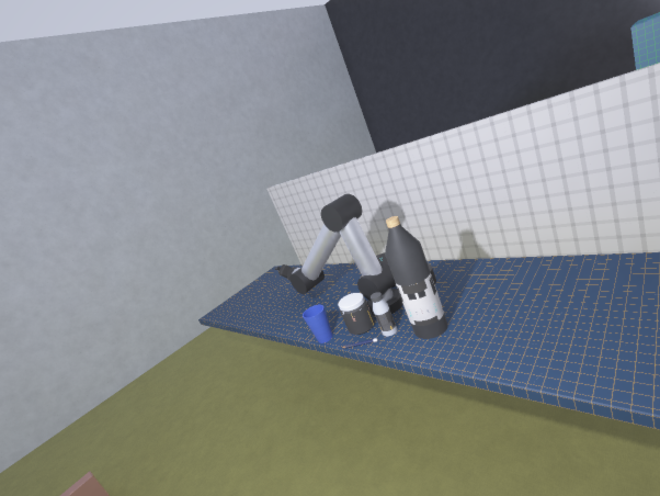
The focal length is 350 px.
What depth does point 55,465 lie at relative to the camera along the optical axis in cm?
212.3

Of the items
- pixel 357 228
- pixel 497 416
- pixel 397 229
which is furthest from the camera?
pixel 497 416

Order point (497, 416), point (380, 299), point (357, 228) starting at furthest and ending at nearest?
point (497, 416)
point (357, 228)
point (380, 299)

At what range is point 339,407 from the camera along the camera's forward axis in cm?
165.5

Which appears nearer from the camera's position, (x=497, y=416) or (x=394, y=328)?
(x=394, y=328)

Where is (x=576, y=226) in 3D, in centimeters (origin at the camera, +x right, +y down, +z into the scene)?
(75.7, -6.6, 108.6)

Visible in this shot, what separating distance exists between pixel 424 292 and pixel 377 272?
0.218 m

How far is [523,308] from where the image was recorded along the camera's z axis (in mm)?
841

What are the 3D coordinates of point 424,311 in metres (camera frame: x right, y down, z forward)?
(0.229, 0.151, 0.847)

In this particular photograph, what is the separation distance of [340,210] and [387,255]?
0.215 meters

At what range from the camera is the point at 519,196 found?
1149 mm

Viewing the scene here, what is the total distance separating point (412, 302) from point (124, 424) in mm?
2290

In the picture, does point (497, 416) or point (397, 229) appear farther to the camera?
point (497, 416)

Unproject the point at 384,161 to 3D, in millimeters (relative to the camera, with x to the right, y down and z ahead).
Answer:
(218, -344, 1405)

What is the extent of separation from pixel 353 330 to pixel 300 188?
3.197 ft

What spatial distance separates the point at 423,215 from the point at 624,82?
0.700 m

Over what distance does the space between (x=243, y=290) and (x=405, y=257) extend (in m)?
1.166

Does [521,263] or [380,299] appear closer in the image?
[380,299]

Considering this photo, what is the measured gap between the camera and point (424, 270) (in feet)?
2.710

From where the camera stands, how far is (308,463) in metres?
1.435

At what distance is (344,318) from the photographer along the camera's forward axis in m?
1.004

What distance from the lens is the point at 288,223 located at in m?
1.992

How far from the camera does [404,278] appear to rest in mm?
827
